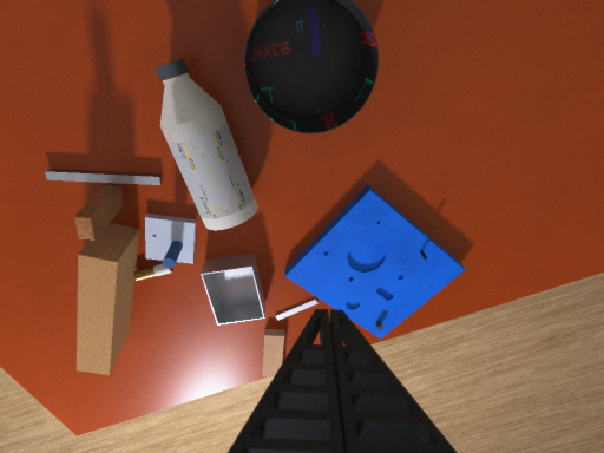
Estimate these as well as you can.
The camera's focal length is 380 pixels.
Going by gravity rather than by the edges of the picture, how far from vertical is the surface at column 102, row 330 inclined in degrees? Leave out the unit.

90

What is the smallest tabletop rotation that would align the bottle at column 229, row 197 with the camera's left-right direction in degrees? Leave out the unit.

75

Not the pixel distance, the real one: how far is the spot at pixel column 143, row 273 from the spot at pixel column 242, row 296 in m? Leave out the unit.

0.138

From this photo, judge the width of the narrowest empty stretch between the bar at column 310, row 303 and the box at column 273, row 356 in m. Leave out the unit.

0.020

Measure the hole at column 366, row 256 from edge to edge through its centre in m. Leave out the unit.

0.052

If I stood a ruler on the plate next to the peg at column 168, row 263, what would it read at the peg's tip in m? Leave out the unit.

0.042

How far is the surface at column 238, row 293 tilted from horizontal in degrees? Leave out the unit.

0

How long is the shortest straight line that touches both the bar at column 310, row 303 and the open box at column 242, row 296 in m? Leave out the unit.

0.026

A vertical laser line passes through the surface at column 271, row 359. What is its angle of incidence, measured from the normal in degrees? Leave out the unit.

0

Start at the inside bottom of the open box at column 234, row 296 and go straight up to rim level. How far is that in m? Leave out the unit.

0.031

